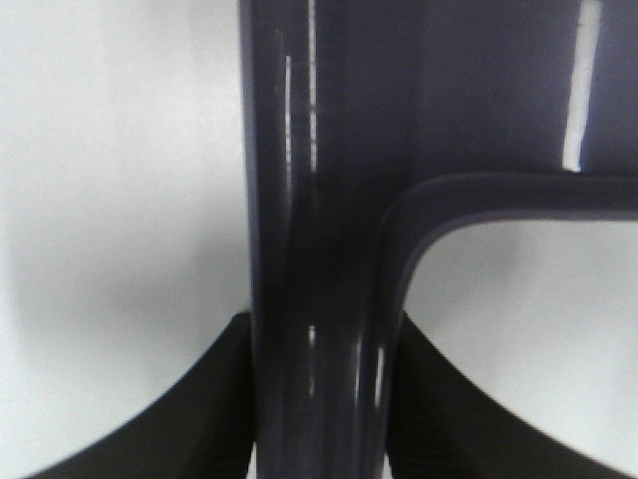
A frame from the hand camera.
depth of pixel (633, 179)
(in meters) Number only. 0.114
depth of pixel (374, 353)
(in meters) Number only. 0.130
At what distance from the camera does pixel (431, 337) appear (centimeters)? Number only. 13.0
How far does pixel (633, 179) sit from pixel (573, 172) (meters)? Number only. 0.014
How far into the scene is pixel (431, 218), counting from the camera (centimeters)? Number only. 11.6
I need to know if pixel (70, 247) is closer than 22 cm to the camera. yes
